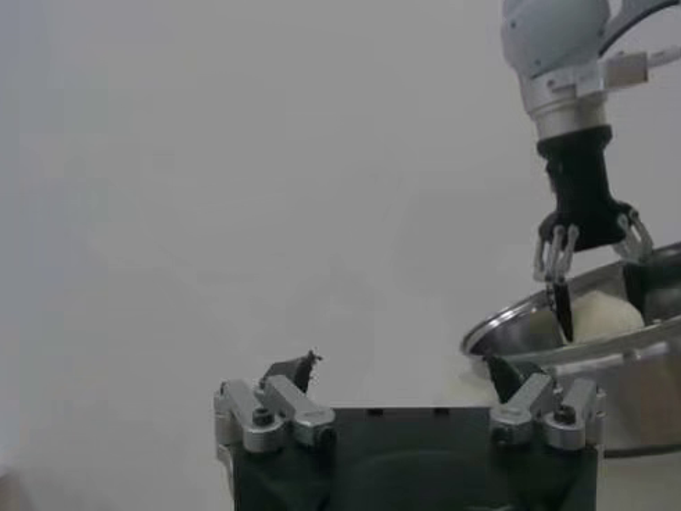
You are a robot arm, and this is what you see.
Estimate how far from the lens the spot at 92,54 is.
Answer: That's 69.4 cm.
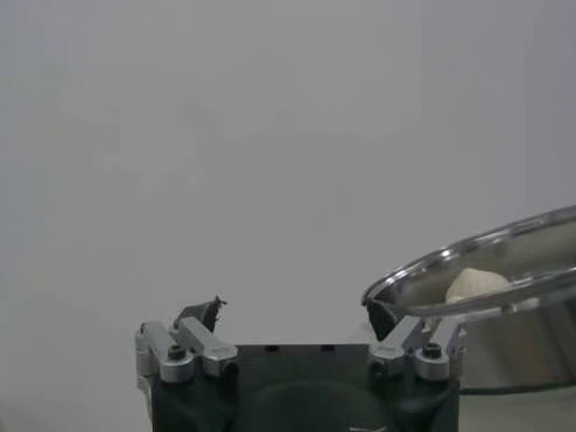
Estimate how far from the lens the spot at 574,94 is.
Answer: That's 73.6 cm.
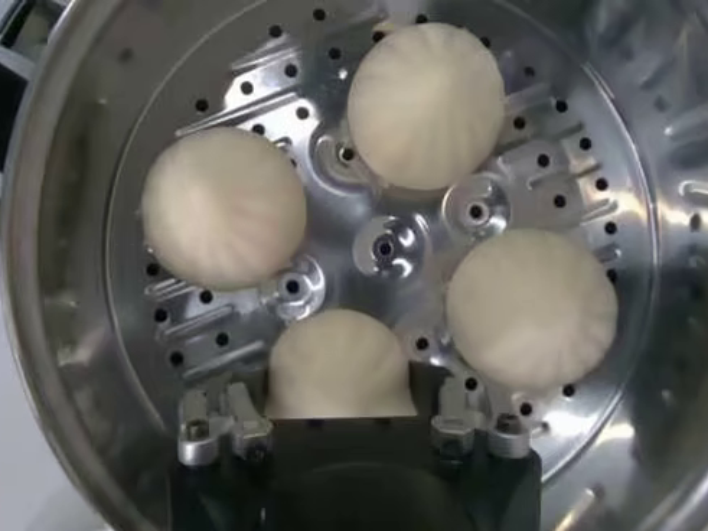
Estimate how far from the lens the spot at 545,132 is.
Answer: That's 24.6 cm.
